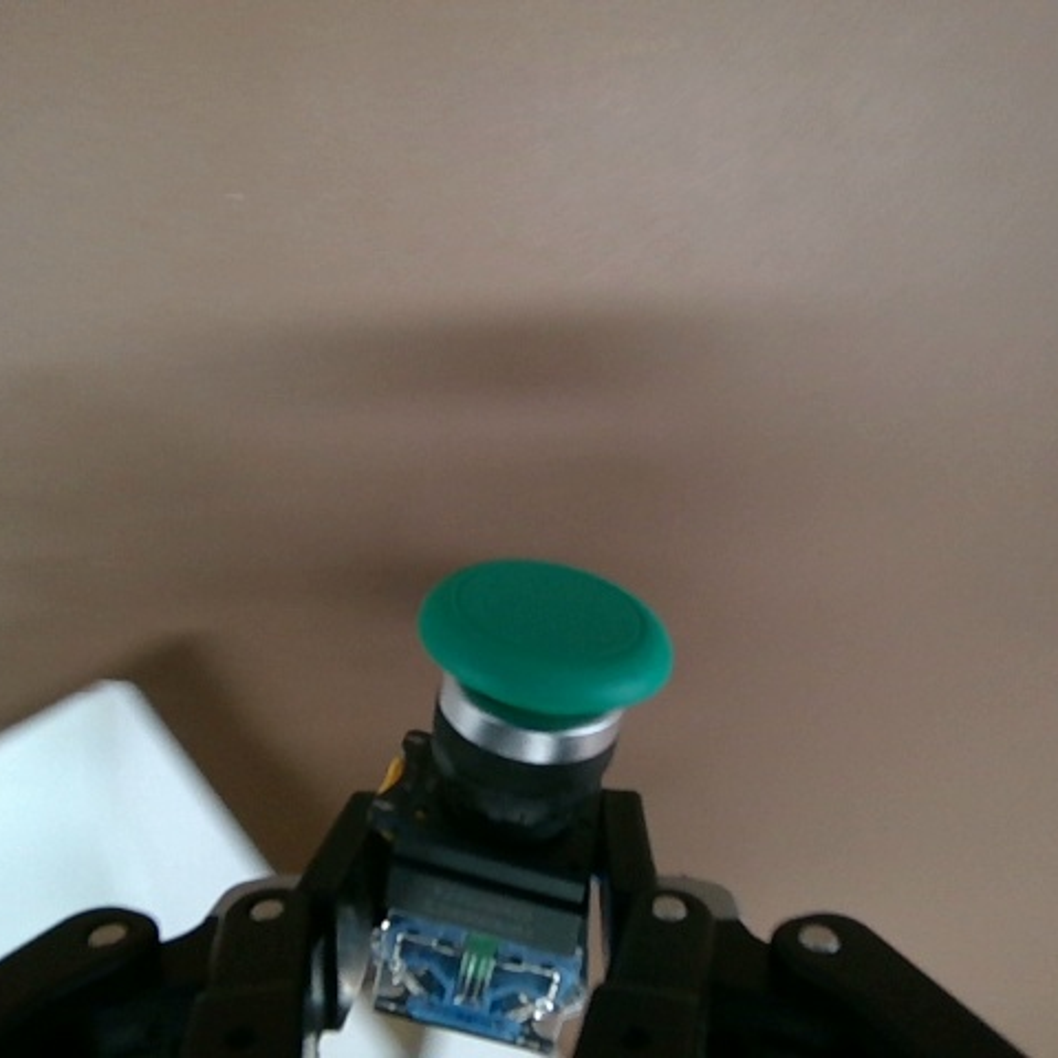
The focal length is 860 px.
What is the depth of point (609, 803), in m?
0.149
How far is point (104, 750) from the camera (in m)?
0.351
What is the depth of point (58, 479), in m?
0.357
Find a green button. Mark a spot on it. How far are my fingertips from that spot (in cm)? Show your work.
Where the fingertips would meet: at (498, 843), depth: about 16.4 cm
Green button: at (545, 640), depth: about 13.4 cm
Forward = object depth - fingertip depth = 13.4 - 16.4 = -3.0 cm
Right of the fingertips: about 0.9 cm
Down from the fingertips: about -4.3 cm
Straight-line distance = sqrt(forward^2 + right^2 + down^2) = sqrt((-3.0)^2 + 0.9^2 + (-4.3)^2) = 5.3 cm
